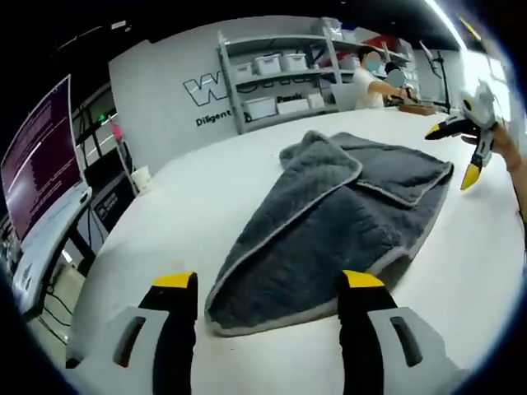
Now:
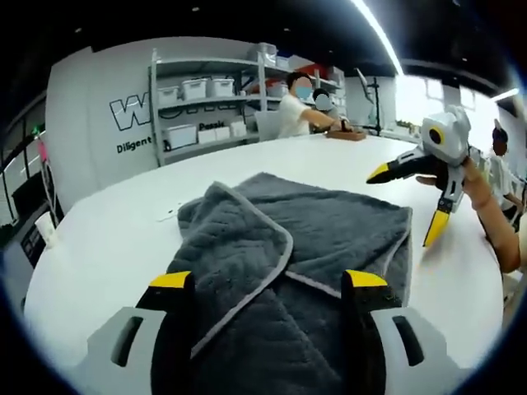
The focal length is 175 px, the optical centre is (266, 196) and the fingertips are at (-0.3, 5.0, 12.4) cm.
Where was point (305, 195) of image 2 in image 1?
[374, 147]
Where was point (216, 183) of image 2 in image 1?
[311, 131]
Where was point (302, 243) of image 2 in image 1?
[368, 170]
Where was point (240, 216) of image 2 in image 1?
[328, 150]
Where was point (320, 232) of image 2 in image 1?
[381, 166]
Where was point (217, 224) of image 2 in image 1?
[313, 153]
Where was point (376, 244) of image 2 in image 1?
[418, 175]
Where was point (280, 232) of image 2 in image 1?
[354, 161]
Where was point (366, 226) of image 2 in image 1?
[415, 167]
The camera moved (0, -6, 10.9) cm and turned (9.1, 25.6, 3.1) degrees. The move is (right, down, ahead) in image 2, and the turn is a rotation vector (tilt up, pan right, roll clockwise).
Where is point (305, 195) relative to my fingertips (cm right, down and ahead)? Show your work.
Same point in image 1: (374, 147)
Lens distortion: too large to triangulate
Estimated depth ≈ 30.9 cm
Right of the camera = (x - centre x) · depth / focal length = (305 - 266) · 30.9 / 175 = 6.9 cm
Down from the camera = (y - centre y) · depth / focal length = (195 - 196) · 30.9 / 175 = -0.2 cm
Offset = (right, down, depth) - fingertips = (6.9, -0.2, 30.9) - (-0.3, 5.0, 12.4) = (7.2, -5.2, 18.5) cm
Between the fingers? no
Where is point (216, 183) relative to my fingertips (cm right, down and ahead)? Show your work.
Same point in image 1: (311, 131)
Lens distortion: too large to triangulate
Estimated depth ≈ 23.4 cm
Right of the camera ≈ -7.0 cm
Down from the camera ≈ -1.8 cm
Offset = (right, down, depth) - fingertips = (-7.0, -1.8, 23.4) - (-0.3, 5.0, 12.4) = (-6.7, -6.8, 11.0) cm
Between the fingers? no
